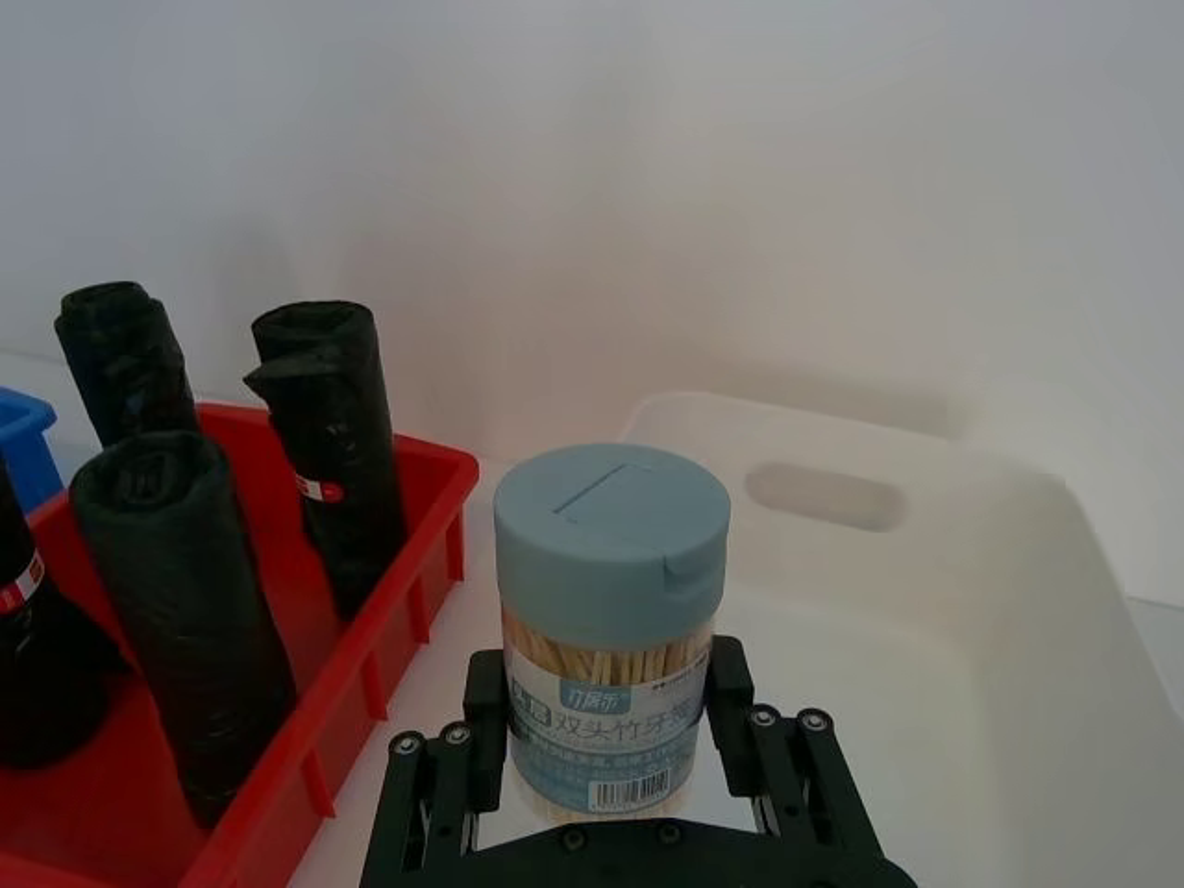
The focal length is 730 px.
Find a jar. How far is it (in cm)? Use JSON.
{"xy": [611, 531], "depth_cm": 13.0}
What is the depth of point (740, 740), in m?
0.140
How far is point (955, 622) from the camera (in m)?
0.362
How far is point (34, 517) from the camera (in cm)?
32.8
